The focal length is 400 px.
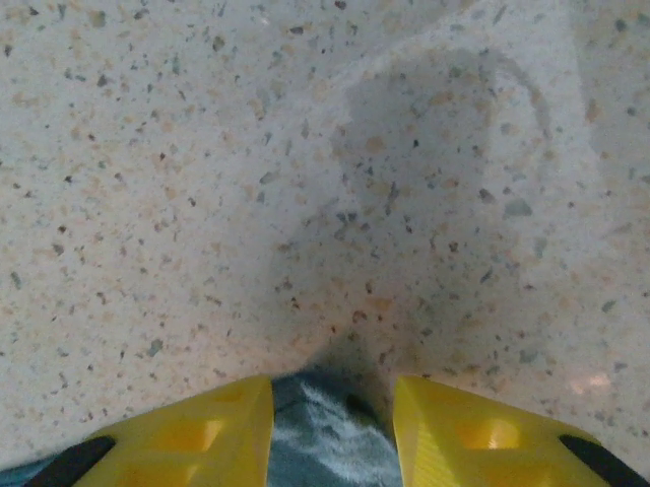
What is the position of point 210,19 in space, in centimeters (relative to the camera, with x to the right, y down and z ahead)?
(-2.5, -4.9, 8.4)

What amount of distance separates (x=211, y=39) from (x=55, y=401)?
123 mm

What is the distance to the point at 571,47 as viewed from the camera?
7.3 cm

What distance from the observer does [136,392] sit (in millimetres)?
120

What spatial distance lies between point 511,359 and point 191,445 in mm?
72

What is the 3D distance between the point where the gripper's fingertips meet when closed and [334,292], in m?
0.024

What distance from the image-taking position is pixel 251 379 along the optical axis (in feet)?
0.285

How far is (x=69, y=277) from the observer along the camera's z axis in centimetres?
11.2

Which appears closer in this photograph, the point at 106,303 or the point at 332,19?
the point at 332,19

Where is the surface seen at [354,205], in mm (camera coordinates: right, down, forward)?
(6, -10, 90)

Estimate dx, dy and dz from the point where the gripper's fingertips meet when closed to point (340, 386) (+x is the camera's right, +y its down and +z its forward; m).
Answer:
(0.002, 0.002, 0.012)

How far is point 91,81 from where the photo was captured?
9.4 cm

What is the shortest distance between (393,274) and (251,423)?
0.146 feet

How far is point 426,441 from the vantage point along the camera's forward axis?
0.211ft

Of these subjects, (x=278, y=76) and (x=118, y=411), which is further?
(x=118, y=411)

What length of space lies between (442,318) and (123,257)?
0.277 feet

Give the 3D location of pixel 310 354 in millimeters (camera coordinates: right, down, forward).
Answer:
(-4, 28, 104)

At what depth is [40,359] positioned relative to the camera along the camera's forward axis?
125mm

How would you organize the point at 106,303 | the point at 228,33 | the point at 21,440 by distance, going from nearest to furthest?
the point at 228,33
the point at 106,303
the point at 21,440

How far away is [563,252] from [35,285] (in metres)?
0.140

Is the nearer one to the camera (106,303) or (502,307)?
(502,307)

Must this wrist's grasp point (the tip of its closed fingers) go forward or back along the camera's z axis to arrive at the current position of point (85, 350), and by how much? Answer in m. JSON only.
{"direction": "forward", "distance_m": 0.027}

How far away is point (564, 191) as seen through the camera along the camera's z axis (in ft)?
0.264

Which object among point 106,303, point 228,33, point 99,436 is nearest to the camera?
point 99,436

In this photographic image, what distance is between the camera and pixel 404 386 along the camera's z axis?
0.083 metres

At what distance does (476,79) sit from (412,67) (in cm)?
1.3

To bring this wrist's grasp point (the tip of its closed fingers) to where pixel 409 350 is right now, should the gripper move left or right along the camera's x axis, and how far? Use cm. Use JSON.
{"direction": "right", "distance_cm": 1.9}
